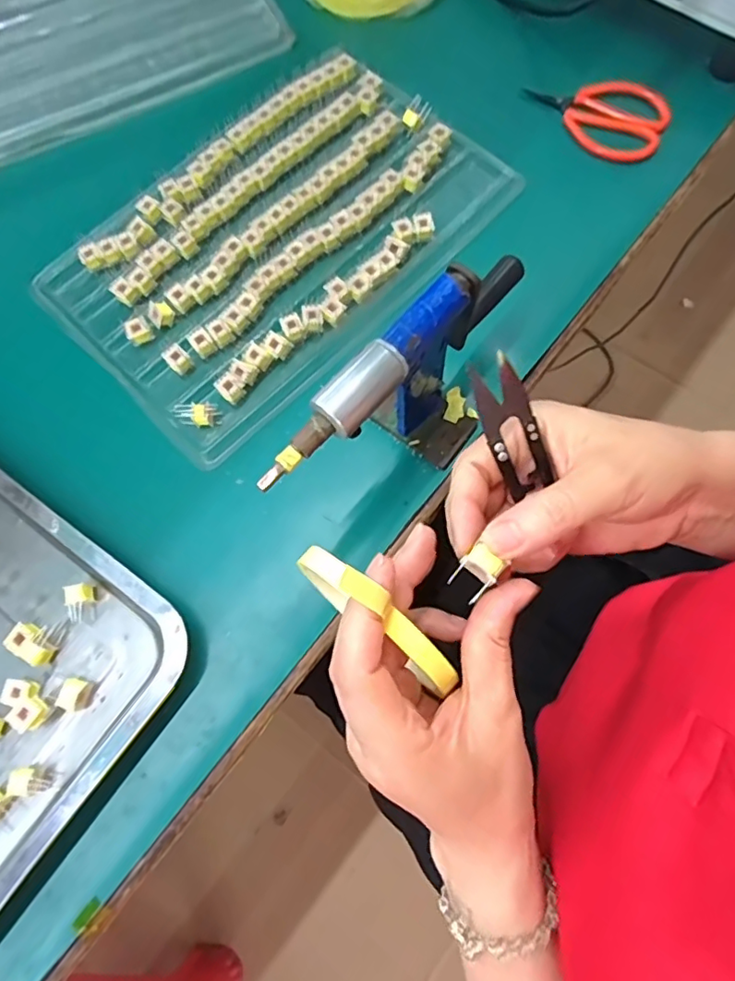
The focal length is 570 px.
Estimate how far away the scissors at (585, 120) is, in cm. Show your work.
Opposite edges: (524, 94), (661, 95)
True size parallel to the image plane ≈ 11.0 cm
Apparent size = √((661 - 524)² + (95 - 94)²) = 137 px
Depth = focal length × true size / apparent size = 570 × 11.0 / 137 = 45.8 cm
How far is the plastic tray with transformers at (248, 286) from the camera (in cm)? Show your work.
Opposite edges: (117, 379), (447, 124)
True size parallel to the image plane ≈ 31.2 cm
Apparent size = √((447 - 117)² + (379 - 124)²) = 417 px
Depth = focal length × true size / apparent size = 570 × 31.2 / 417 = 42.6 cm
